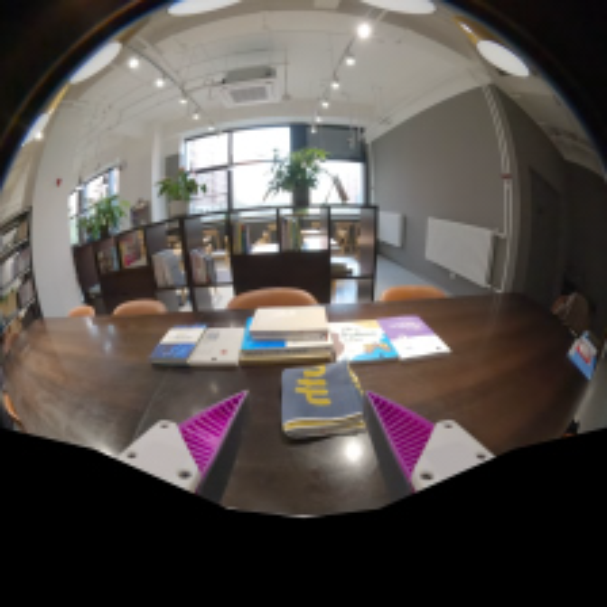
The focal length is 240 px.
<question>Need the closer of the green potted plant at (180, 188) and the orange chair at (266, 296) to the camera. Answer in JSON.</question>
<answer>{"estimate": "orange chair"}</answer>
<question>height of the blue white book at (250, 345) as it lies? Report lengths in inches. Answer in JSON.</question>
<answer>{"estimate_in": 2.2}</answer>
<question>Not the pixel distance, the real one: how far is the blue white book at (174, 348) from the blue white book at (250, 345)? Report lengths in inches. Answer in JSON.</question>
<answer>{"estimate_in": 10.6}</answer>
